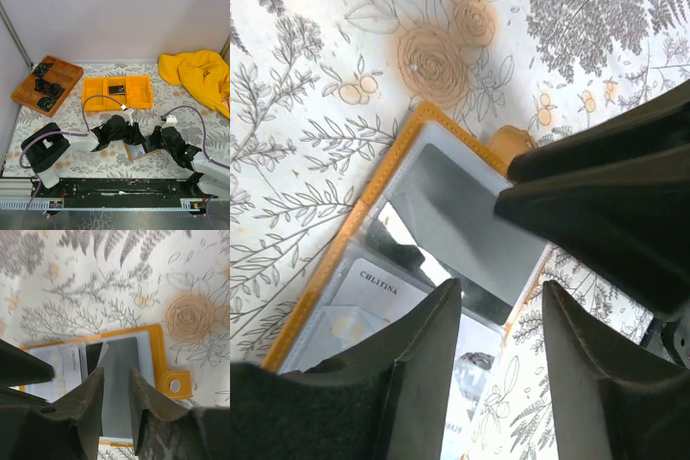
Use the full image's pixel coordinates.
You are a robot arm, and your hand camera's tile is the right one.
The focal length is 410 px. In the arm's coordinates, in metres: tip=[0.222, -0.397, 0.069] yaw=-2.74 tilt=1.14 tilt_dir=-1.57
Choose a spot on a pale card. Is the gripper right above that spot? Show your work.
Pale card: pixel (373, 288)
Spot straight below the gripper: (420, 285)
Error right in the picture ≈ -0.028 m
Error up in the picture ≈ -0.001 m
Picture right, in the arm's axes = (cos(yaw), sin(yaw)) = (cos(-2.74), sin(-2.74)) = (-0.920, -0.391)
Picture up, in the arm's axes = (-sin(yaw), cos(yaw)) = (0.391, -0.920)
Move = error right * picture right + error up * picture up = -0.028 * (-0.920, -0.391) + (-0.001) * (0.391, -0.920) = (0.025, 0.012) m
New position = tip + move = (0.222, -0.397) + (0.025, 0.012) = (0.247, -0.385) m
Length of the move = sqrt(0.025^2 + 0.012^2) = 0.028 m
Lined up (within 0.02 m)? 0.028 >= 0.02, so no
